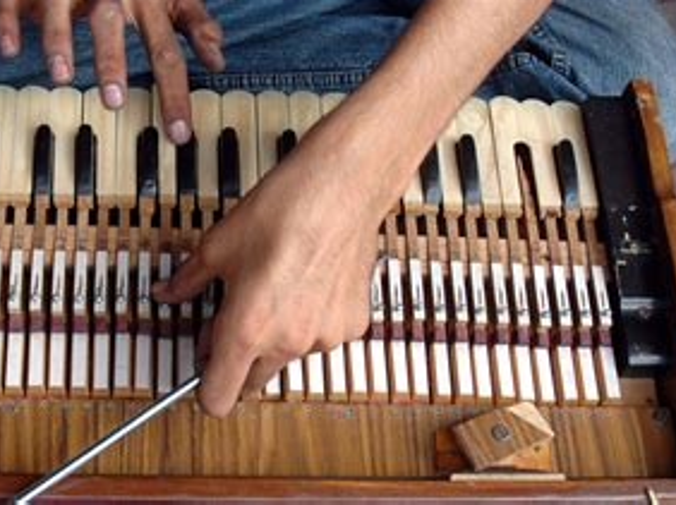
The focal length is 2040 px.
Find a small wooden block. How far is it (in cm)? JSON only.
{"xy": [507, 439], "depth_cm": 118.2}
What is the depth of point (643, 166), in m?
1.273
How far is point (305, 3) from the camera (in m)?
1.480
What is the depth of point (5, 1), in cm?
129.1
